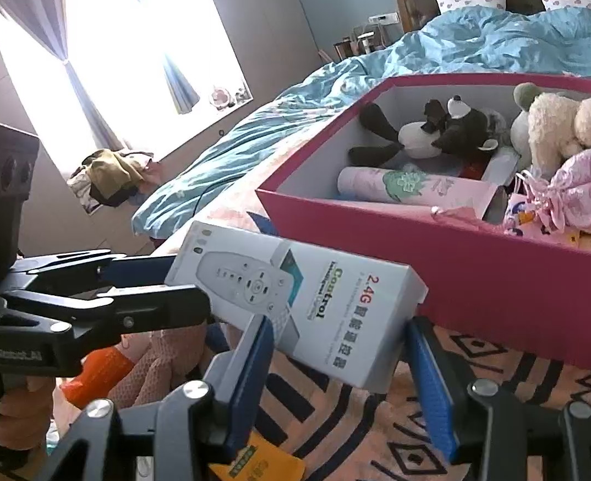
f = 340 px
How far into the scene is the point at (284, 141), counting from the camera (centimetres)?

About 97.7 cm

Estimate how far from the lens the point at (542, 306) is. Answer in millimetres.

About 144 mm

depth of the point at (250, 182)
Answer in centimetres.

About 54.4 cm

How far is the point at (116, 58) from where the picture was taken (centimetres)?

About 187.9 cm

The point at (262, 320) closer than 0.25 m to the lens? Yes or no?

Yes

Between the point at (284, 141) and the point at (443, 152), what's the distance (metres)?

About 0.704 m

